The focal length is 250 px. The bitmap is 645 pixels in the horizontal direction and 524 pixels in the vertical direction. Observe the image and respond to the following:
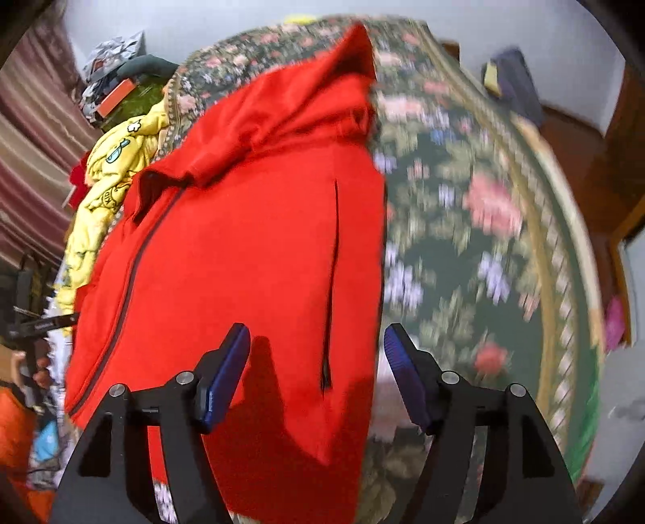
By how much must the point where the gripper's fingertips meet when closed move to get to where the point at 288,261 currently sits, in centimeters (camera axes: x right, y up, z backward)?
(-1.6, 3.9, -1.1)

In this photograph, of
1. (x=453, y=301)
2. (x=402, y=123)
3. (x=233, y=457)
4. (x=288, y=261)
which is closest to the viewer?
(x=233, y=457)

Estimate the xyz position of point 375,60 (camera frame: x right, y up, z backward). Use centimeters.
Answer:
(11.5, 39.4, -34.5)

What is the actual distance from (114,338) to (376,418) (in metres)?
0.198

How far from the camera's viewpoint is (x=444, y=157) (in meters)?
0.174

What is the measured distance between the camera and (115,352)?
138 mm

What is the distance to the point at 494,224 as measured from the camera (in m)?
0.131

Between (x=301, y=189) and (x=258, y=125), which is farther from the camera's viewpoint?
(x=258, y=125)

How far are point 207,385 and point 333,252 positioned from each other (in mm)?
95

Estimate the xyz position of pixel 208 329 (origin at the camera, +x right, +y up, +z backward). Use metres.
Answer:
(-0.061, -0.036, -0.129)

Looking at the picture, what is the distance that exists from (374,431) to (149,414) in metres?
0.095

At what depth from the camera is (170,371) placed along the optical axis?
12.0 centimetres

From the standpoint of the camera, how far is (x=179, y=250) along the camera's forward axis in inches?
6.72

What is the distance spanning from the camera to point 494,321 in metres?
0.103

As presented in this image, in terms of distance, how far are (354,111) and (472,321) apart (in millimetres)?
183

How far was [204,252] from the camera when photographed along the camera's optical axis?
16.1 centimetres

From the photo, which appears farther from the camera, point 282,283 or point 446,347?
point 282,283

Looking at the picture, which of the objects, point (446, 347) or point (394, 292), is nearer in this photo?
point (446, 347)

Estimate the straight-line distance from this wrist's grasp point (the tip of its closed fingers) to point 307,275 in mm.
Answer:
32

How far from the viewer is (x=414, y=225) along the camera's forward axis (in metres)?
0.149

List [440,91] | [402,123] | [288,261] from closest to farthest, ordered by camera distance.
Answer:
[288,261] < [402,123] < [440,91]

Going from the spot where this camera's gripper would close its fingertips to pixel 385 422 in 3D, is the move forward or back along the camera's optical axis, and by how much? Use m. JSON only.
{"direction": "back", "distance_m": 0.033}

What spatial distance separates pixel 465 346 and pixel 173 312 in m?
0.173

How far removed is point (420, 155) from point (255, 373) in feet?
0.656

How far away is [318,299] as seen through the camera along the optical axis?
126mm

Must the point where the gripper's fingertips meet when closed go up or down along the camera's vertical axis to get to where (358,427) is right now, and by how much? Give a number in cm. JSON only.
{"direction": "down", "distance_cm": 3.8}

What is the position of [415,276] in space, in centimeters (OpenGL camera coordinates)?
(5.6, -0.6, -13.2)
